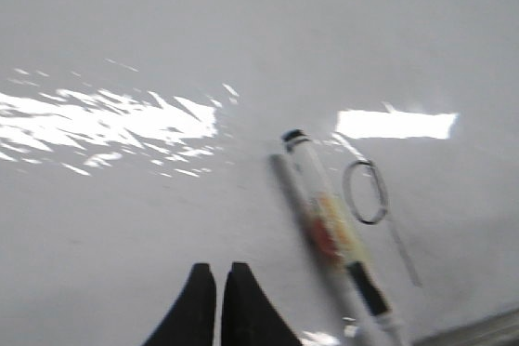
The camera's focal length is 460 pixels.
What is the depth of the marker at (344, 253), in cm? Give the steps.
Actual size ≈ 12.1 cm
Edge pixels: (285, 135), (382, 330)
Apparent size = √((382 − 285)² + (330 − 135)²) = 218 px
Distance = focal length × actual size ÷ apparent size = 460 × 12.1 ÷ 218 = 25.5 cm
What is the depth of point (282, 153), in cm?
29.1
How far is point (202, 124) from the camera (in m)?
0.269
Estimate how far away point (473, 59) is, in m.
0.459
